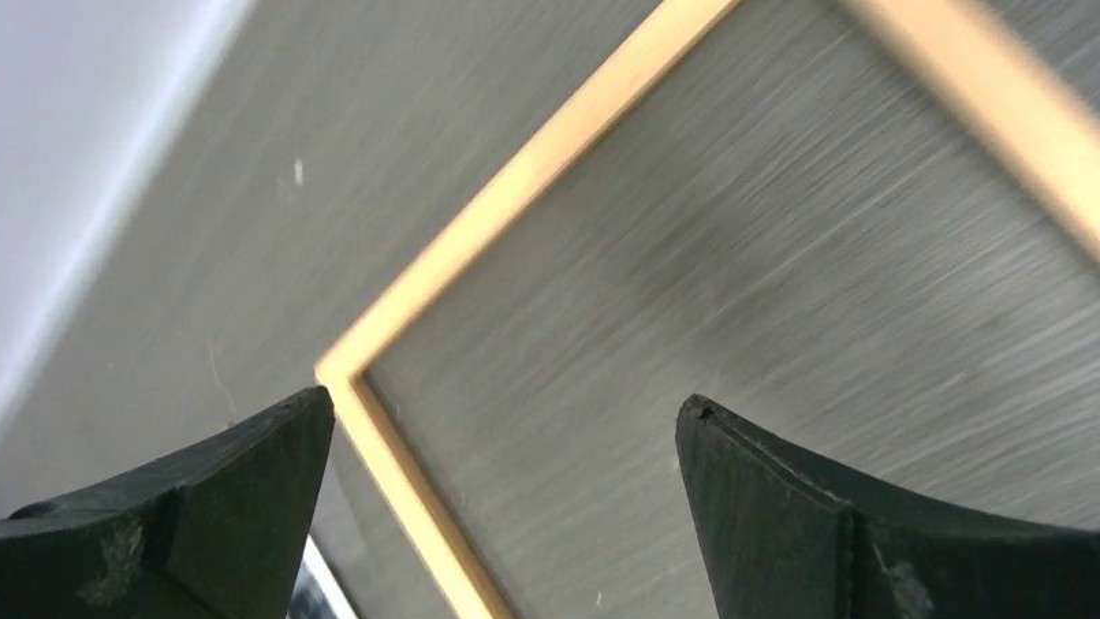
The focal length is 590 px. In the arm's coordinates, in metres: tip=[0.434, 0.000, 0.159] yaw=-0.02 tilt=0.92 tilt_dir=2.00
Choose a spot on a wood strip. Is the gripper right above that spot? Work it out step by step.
Wood strip: at (1000, 89)
Where the gripper would land: (660, 354)
Offset right in the image: about 0.119 m
Offset up in the image: about 0.097 m
Image right, in the arm's axes = (cos(yaw), sin(yaw)) = (cos(-0.02), sin(-0.02)) = (1.000, -0.020)
Image up, in the arm's axes = (-sin(yaw), cos(yaw)) = (0.020, 1.000)
Move = offset right * image right + offset up * image up = 0.119 * (1.000, -0.020) + 0.097 * (0.020, 1.000) = (0.121, 0.095) m
Goal = tip + move = (0.434, 0.000) + (0.121, 0.095) = (0.555, 0.095) m
Distance to move = sqrt(0.121^2 + 0.095^2) = 0.154 m
Lined up (within 0.02 m)? 0.154 >= 0.02, so no
